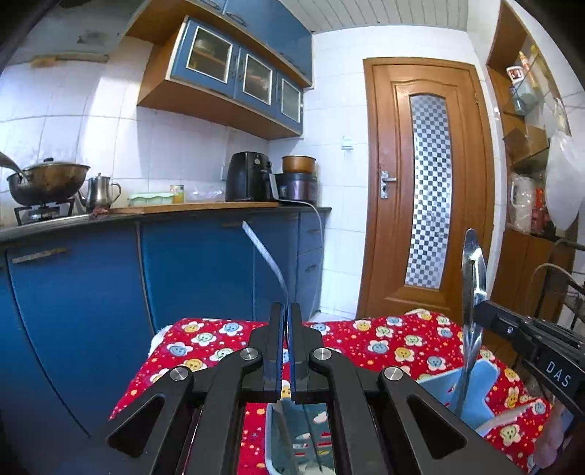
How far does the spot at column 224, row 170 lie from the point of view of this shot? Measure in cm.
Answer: Around 133.1 cm.
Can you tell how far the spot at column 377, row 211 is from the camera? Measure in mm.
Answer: Around 1359 mm.
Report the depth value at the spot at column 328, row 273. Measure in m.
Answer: Around 1.609 m.
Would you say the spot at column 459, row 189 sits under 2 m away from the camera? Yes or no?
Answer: Yes.
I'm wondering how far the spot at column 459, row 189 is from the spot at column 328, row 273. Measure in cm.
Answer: Around 108.8 cm.
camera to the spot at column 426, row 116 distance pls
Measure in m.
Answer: Around 1.066 m.
